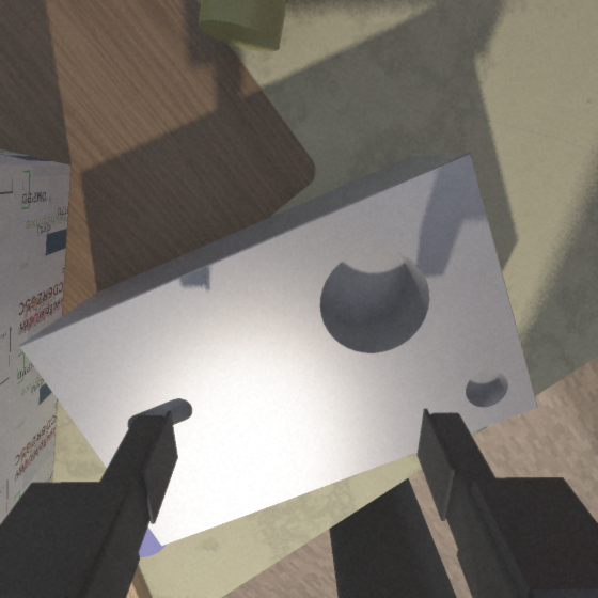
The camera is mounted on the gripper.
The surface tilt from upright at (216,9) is 61 degrees.
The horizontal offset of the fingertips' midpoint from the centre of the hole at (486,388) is 76 mm.
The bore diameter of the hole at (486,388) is 17 mm.
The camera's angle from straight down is 18 degrees.
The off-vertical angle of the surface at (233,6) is 84 degrees.
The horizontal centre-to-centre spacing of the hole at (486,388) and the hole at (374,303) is 58 mm.
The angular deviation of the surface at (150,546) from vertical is 90 degrees.
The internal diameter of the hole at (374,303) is 39 mm.
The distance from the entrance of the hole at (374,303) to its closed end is 27 mm.
